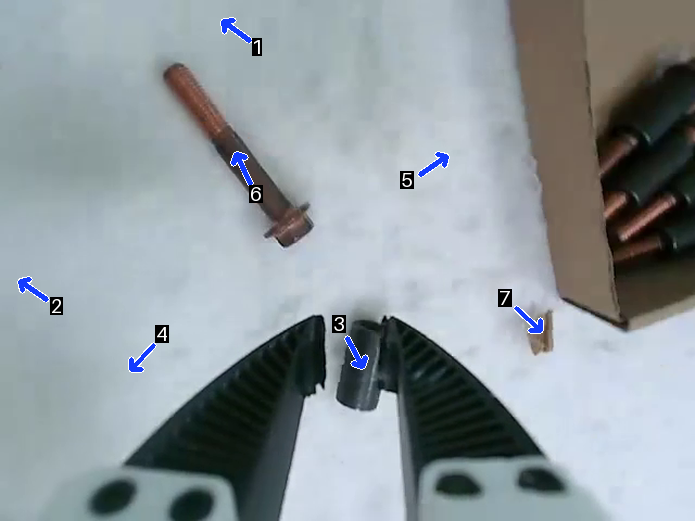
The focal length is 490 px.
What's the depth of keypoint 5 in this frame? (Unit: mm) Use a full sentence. The distance from the camera to keypoint 5 comes out to 208 millimetres.
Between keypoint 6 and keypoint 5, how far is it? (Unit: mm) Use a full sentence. Taking depth into account, keypoint 5 and keypoint 6 are 88 millimetres apart.
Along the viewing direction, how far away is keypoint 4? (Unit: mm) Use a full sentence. Keypoint 4 appears at a camera distance of 187 millimetres.
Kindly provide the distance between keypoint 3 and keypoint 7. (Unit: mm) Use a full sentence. The distance separating keypoint 3 and keypoint 7 is roughly 92 millimetres.
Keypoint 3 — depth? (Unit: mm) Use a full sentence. From the viewpoint of this photo, keypoint 3 is 197 millimetres away.
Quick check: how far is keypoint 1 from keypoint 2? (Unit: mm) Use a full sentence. The straight-line distance between keypoint 1 and keypoint 2 is 117 millimetres.
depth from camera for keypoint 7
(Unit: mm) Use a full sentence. Keypoint 7 is at a depth of 232 millimetres.
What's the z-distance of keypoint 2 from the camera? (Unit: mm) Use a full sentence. Keypoint 2 appears at a camera distance of 172 millimetres.
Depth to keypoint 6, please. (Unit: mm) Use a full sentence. Keypoint 6 lies at roughly 174 millimetres from the camera.
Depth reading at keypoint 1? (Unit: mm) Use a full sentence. Seen from the camera, keypoint 1 lies at a depth of 177 millimetres.
